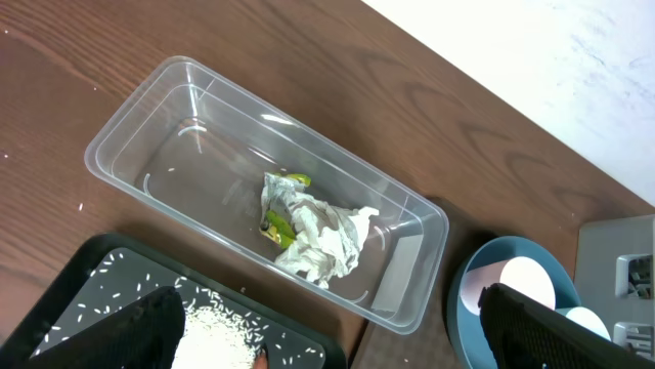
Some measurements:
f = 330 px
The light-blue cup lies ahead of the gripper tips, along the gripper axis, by 29cm.
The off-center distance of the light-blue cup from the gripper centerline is 23cm to the right.
